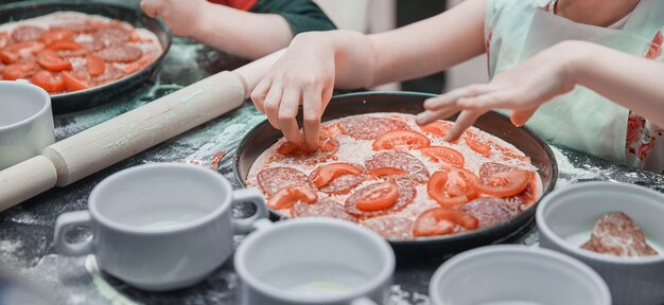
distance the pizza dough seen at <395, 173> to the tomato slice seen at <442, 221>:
0.12 m.
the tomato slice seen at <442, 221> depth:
1.04 m.
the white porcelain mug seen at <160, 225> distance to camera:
0.99 m.
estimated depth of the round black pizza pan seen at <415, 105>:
1.26 m.
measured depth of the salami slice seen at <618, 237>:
0.94 m.
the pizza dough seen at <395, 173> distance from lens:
1.14 m.
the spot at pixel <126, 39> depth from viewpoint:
1.48 m.
